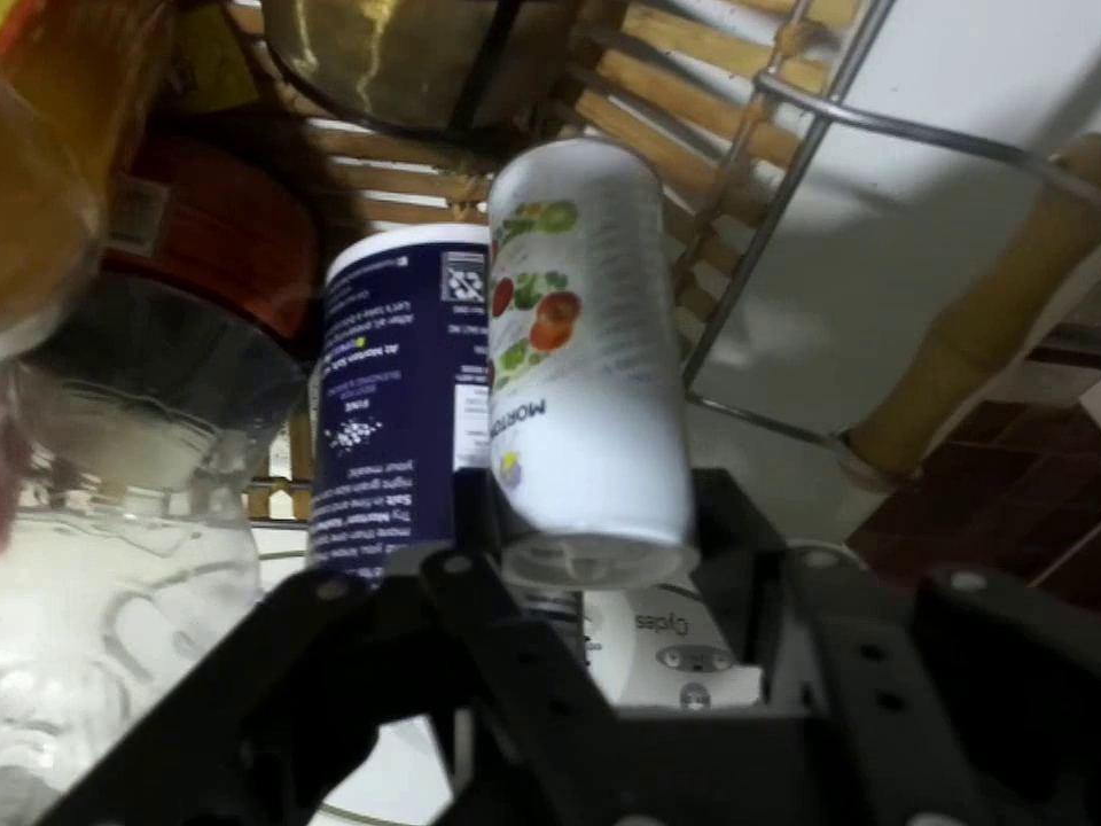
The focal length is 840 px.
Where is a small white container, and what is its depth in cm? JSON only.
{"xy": [587, 367], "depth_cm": 15.9}
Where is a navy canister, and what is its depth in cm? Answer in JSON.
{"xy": [397, 391], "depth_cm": 23.5}
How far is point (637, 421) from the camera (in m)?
0.155
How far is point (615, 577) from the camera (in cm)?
16.3
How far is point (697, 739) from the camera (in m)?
0.092
